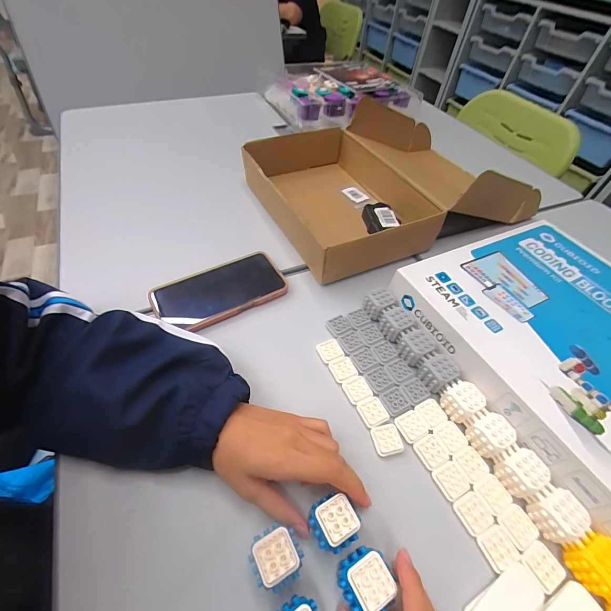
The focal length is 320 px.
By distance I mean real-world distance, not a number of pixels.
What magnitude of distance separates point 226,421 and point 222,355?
71 millimetres

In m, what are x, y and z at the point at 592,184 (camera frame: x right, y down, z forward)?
(1.311, -0.551, 1.449)

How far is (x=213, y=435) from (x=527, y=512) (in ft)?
0.941

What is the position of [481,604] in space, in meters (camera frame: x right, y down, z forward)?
(0.136, 0.230, 0.244)

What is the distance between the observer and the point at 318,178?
628mm

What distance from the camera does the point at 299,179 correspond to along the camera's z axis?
0.622m

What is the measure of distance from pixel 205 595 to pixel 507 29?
7.568 ft

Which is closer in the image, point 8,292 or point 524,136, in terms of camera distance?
point 8,292

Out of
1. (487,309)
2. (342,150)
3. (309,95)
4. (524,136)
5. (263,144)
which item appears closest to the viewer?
(487,309)

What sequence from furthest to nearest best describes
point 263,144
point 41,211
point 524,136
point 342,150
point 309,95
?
point 41,211, point 524,136, point 309,95, point 342,150, point 263,144

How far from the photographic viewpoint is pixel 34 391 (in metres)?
0.289

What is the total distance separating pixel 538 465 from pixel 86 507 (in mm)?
398

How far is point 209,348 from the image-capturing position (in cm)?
32.9

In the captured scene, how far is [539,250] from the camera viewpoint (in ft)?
1.475

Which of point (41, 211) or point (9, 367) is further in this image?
point (41, 211)

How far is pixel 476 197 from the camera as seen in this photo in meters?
0.465

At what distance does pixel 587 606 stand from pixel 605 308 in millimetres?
313

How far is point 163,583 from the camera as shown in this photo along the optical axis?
246mm

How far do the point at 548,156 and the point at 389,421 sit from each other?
0.927 meters

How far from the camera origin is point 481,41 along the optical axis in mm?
1706

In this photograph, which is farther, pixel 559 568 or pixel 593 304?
pixel 593 304

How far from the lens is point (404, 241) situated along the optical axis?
44.7cm

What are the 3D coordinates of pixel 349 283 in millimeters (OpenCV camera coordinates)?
(64, -32, 458)
